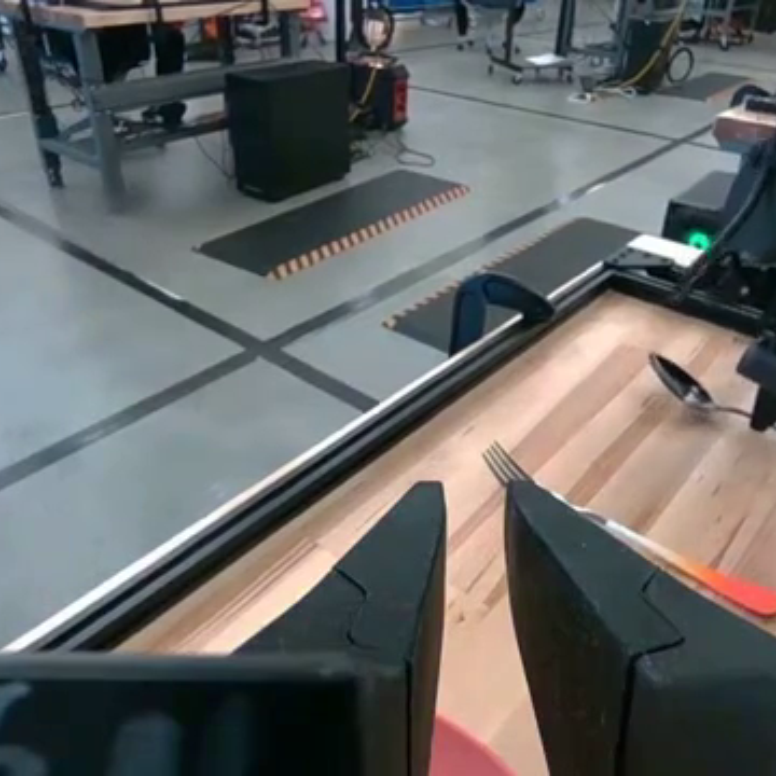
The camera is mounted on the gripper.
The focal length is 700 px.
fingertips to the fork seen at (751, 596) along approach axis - 0.26 m
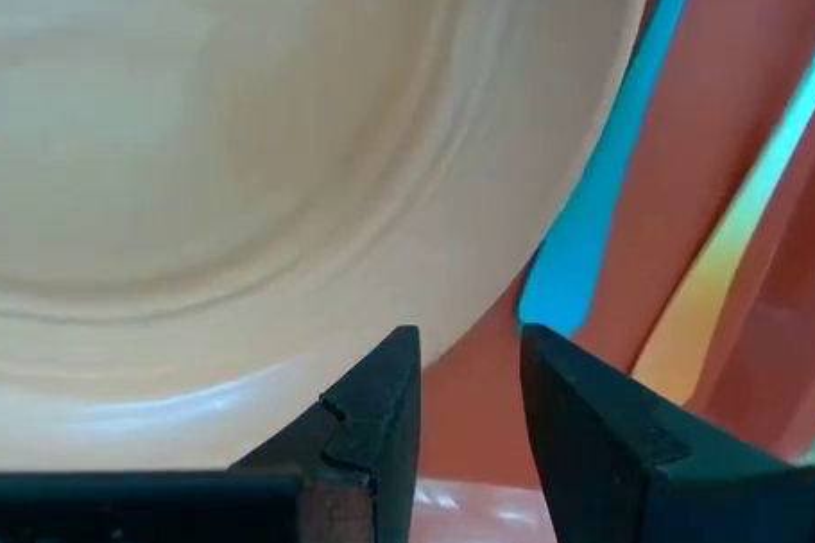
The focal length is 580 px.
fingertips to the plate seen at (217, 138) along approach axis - 0.04 m
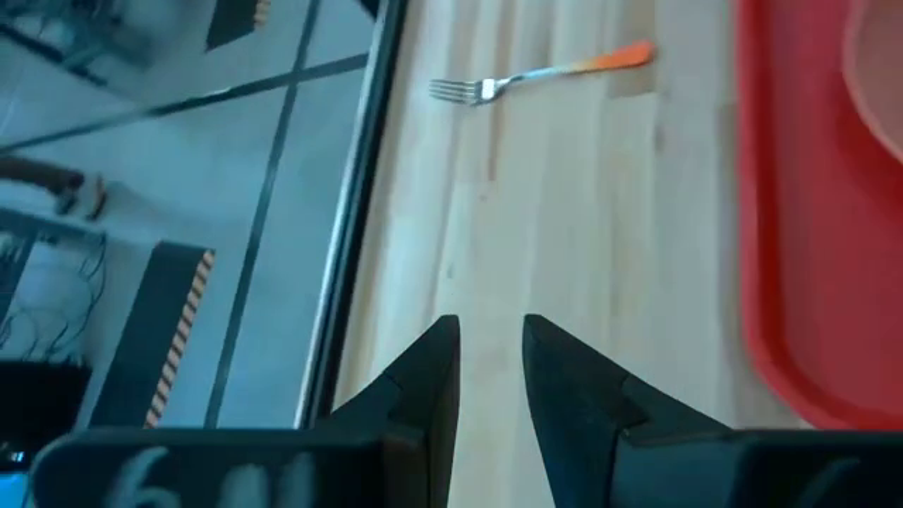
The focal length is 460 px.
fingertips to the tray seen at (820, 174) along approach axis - 0.21 m
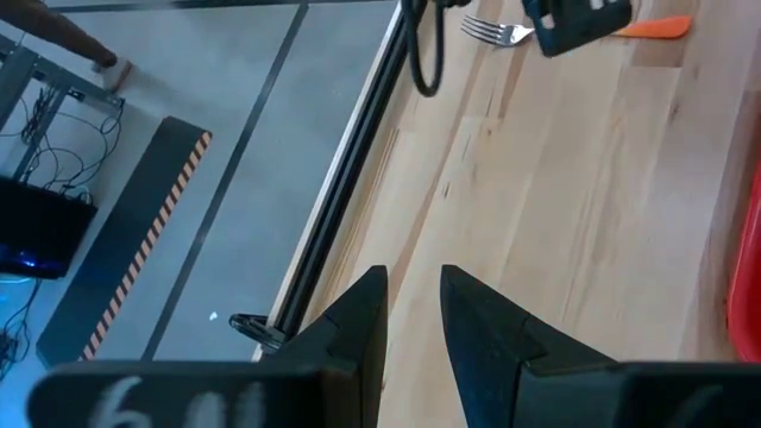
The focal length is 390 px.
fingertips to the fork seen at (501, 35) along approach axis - 0.36 m
